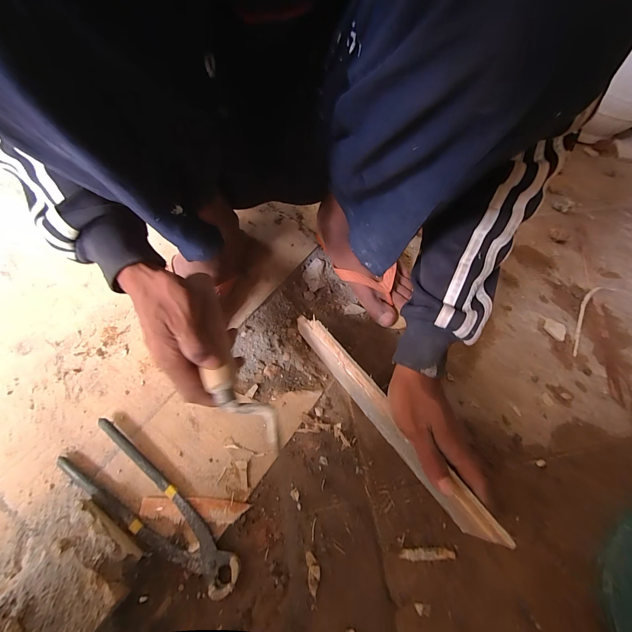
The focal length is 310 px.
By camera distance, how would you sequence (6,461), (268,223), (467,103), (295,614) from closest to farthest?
1. (467,103)
2. (295,614)
3. (6,461)
4. (268,223)

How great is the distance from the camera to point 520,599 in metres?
0.298

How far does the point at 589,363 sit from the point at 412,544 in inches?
13.96

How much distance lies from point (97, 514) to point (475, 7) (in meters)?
0.442

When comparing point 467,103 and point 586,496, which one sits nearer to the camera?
point 467,103

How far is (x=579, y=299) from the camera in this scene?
1.614 feet

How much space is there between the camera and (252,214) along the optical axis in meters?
0.528

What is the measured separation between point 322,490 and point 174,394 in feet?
0.672

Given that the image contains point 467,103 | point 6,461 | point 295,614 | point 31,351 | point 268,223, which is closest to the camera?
point 467,103

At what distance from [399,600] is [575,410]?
31.6cm

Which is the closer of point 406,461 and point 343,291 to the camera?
point 406,461

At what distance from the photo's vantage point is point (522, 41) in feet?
0.400

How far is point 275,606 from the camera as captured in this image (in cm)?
28.2

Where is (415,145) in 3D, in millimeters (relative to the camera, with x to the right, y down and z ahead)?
(60, -102, 184)

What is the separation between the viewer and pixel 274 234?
0.512m

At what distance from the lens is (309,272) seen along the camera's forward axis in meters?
0.483

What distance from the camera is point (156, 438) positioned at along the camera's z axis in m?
0.346

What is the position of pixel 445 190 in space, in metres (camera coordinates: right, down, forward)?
(0.082, -0.079, 0.193)

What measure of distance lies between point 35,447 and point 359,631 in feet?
1.235

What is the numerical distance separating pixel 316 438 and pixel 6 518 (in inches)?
12.49

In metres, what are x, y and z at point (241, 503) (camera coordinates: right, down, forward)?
(-0.078, 0.196, 0.318)

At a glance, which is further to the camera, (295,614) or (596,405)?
(596,405)

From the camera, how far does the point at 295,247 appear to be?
496 mm
